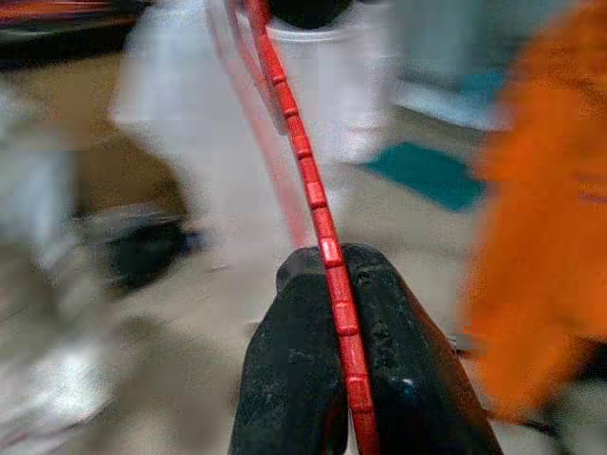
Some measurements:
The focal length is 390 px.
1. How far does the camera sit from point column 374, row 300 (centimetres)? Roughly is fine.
7 cm from the camera.
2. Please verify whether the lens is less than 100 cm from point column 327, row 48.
yes
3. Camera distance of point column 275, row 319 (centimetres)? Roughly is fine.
Around 7 cm.
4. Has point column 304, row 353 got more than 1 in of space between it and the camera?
yes
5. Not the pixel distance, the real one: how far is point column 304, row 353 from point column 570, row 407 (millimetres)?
Roughly 1090 mm in a straight line.
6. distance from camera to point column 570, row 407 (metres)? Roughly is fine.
Its depth is about 0.88 m.
